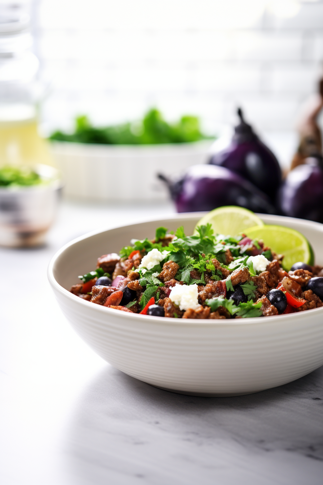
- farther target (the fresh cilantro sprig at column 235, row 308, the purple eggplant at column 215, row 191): purple eggplant
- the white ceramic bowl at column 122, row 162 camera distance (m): 0.90
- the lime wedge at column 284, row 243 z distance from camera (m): 0.61
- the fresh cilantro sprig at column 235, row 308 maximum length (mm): 39
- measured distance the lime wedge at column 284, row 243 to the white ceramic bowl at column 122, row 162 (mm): 335
